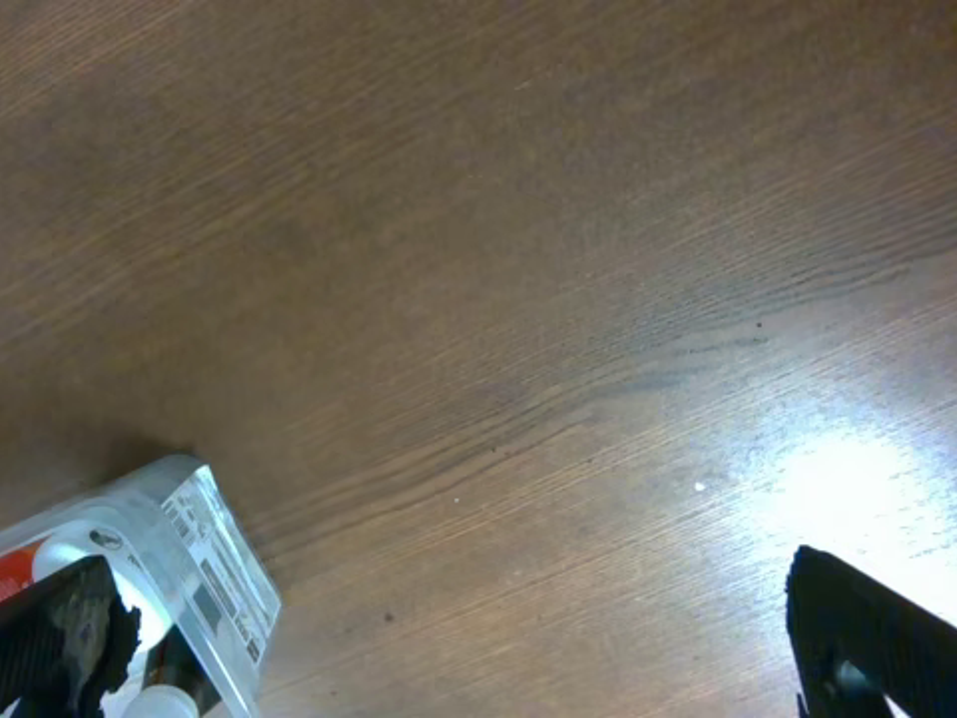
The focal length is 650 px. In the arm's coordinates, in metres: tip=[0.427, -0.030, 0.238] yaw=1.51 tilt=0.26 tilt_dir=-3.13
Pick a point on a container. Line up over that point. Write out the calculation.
Container: pixel (152, 521)
Where the gripper would land: (440, 342)
Gap right in the image ~ -0.122 m
Gap up in the image ~ -0.066 m
Image right, in the arm's axes = (cos(yaw), sin(yaw)) = (cos(1.51), sin(1.51)) = (0.061, 0.998)
Image up, in the arm's axes = (-sin(yaw), cos(yaw)) = (-0.998, 0.061)
Move = gap right * image right + gap up * image up = -0.122 * (0.061, 0.998) + (-0.066) * (-0.998, 0.061) = (0.058, -0.126) m
Goal = tip + move = (0.427, -0.030) + (0.058, -0.126) = (0.485, -0.156) m
Distance to move = sqrt(0.058**2 + (-0.126)**2) = 0.139 m
Already lined up (within 0.02 m)? 0.139 >= 0.02, so no
